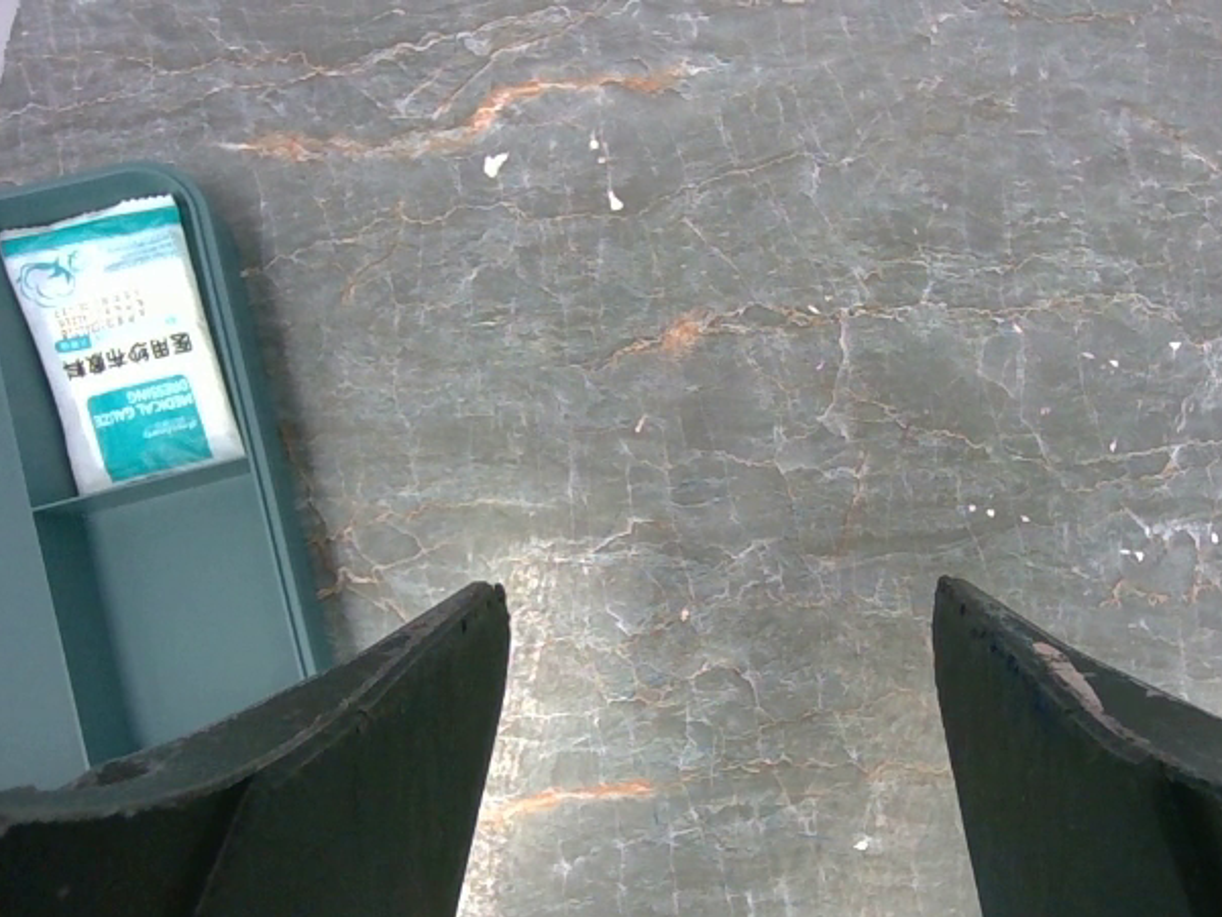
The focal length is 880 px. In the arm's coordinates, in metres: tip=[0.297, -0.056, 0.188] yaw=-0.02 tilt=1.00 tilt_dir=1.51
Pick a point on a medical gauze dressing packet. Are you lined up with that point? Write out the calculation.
Medical gauze dressing packet: at (100, 270)
Where the gripper would land if it went straight down: (691, 596)
Gap right in the picture ~ -0.209 m
Gap up in the picture ~ 0.116 m
Picture right, in the arm's axes = (cos(yaw), sin(yaw)) = (cos(-0.02), sin(-0.02)) = (1.000, -0.020)
Picture up, in the arm's axes = (-sin(yaw), cos(yaw)) = (0.020, 1.000)
Move = gap right * picture right + gap up * picture up = -0.209 * (1.000, -0.020) + 0.116 * (0.020, 1.000) = (-0.207, 0.120) m
Goal = tip + move = (0.297, -0.056) + (-0.207, 0.120) = (0.090, 0.064) m
Distance to move = sqrt((-0.207)**2 + 0.120**2) = 0.239 m
Lined up (within 0.02 m)? 0.239 >= 0.02, so no
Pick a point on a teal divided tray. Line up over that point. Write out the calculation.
Teal divided tray: at (76, 622)
Where the gripper would land if it went straight down: (691, 596)
Gap right in the picture ~ -0.210 m
Gap up in the picture ~ -0.008 m
Picture right, in the arm's axes = (cos(yaw), sin(yaw)) = (cos(-0.02), sin(-0.02)) = (1.000, -0.020)
Picture up, in the arm's axes = (-sin(yaw), cos(yaw)) = (0.020, 1.000)
Move = gap right * picture right + gap up * picture up = -0.210 * (1.000, -0.020) + (-0.008) * (0.020, 1.000) = (-0.210, -0.004) m
Goal = tip + move = (0.297, -0.056) + (-0.210, -0.004) = (0.087, -0.060) m
Distance to move = sqrt((-0.210)**2 + (-0.004)**2) = 0.210 m
Lined up before moving (within 0.02 m)? 0.210 >= 0.02, so no
